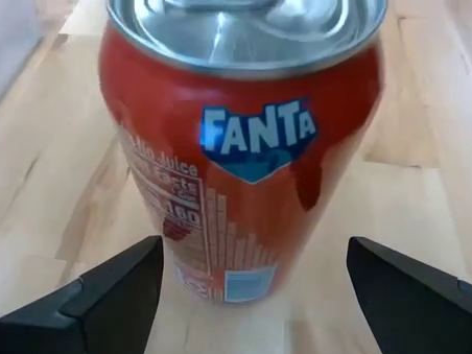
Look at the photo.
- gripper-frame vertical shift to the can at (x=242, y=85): 2.1 in up
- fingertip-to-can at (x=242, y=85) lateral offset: 0.3 in left
